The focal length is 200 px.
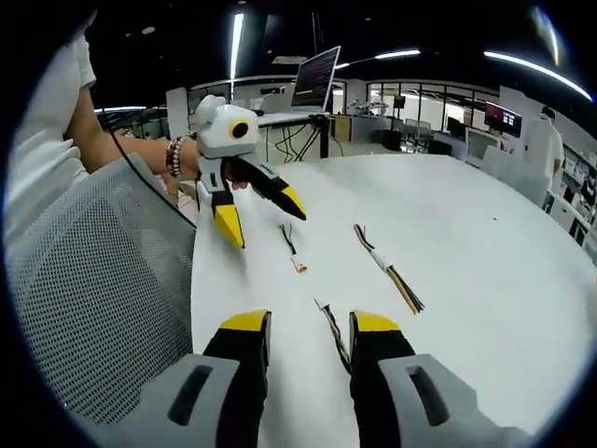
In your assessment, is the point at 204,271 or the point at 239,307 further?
the point at 204,271

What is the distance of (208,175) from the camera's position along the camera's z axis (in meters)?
0.217

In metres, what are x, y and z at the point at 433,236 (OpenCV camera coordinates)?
(0.205, 0.014, 0.269)

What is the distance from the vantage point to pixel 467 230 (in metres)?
0.280

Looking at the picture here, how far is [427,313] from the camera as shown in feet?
0.533

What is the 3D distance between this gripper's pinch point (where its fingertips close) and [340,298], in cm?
7.0

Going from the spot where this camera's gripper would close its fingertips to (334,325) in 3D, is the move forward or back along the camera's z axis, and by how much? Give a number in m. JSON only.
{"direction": "forward", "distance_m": 0.037}

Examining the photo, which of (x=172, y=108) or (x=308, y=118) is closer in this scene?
(x=308, y=118)

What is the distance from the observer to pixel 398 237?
271 millimetres

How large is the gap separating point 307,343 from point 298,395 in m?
0.049

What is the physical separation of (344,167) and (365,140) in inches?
176.46

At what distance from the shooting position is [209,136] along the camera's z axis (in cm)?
20.2

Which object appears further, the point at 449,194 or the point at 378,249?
the point at 449,194

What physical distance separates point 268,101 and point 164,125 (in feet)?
10.225

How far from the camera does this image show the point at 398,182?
458 millimetres

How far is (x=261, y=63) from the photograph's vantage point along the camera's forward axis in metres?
3.591

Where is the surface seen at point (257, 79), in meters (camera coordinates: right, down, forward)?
(-1.352, -4.221, 4.341)

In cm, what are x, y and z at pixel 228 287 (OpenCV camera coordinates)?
(-8.7, 6.7, 20.3)

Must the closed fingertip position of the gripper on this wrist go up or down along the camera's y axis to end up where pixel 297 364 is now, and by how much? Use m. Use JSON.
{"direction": "down", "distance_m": 0.057}

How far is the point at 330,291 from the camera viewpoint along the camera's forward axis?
19.8 centimetres

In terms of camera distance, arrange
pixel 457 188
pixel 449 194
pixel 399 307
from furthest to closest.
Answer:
pixel 457 188 → pixel 449 194 → pixel 399 307

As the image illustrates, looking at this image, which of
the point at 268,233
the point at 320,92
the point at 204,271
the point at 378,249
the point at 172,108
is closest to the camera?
the point at 204,271

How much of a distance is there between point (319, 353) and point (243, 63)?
5517 millimetres

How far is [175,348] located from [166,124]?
6231 mm

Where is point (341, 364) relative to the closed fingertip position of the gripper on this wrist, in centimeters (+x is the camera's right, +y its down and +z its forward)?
(1.9, 5.7, 0.4)

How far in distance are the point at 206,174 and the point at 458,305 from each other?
1.114ft

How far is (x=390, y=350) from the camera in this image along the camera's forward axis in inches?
2.56
